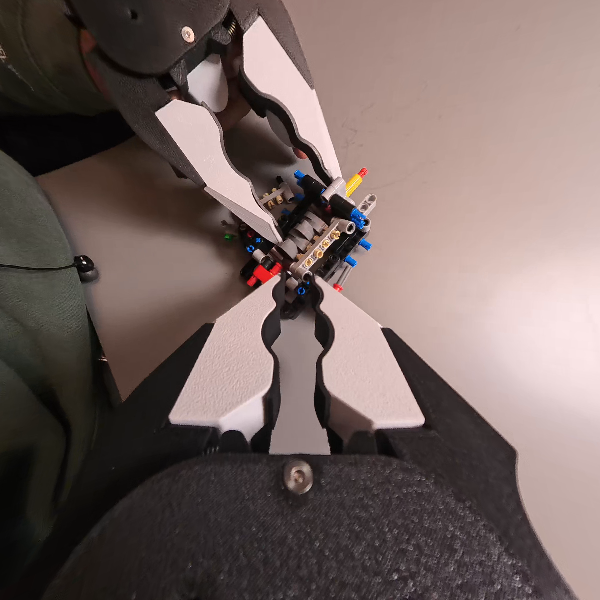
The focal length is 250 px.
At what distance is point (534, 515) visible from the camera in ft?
0.49

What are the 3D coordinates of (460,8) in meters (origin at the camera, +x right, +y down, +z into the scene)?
(0.133, -0.241, 0.209)

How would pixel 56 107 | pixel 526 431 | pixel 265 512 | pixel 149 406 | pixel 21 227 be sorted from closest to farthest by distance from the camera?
pixel 265 512 → pixel 149 406 → pixel 526 431 → pixel 21 227 → pixel 56 107

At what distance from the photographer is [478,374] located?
0.543ft

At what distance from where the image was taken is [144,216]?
8.82 inches

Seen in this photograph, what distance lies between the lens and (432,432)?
0.199 feet

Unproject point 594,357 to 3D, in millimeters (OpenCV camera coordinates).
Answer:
(184, 36, 157)

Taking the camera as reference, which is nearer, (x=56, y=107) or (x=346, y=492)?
(x=346, y=492)

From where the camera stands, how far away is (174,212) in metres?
0.22

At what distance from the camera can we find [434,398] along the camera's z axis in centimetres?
6.9

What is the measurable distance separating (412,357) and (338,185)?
117 mm

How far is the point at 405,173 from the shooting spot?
0.19 metres

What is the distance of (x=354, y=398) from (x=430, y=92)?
0.823 ft

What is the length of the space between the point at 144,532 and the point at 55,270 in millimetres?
227

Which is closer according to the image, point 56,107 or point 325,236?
point 325,236

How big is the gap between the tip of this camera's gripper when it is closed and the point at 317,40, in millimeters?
230

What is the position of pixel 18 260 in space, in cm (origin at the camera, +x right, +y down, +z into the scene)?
(-19.8, -2.7, 17.6)

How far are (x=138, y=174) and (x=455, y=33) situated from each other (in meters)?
0.30

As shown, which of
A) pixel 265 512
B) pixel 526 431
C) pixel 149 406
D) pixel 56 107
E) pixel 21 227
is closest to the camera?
pixel 265 512

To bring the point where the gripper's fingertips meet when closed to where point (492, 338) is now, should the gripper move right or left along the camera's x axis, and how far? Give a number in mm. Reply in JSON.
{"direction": "right", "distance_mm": 128}

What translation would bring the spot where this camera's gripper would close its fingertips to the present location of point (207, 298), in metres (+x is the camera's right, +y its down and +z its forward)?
(-0.074, 0.013, 0.050)

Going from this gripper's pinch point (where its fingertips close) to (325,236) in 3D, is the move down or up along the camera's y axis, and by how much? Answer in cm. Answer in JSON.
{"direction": "up", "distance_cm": 2.5}

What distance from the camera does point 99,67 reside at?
0.12 metres

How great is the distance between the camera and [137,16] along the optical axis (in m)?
0.12

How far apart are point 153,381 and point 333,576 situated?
0.201 feet

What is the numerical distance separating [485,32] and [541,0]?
0.157ft

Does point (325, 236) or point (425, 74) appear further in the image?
point (425, 74)
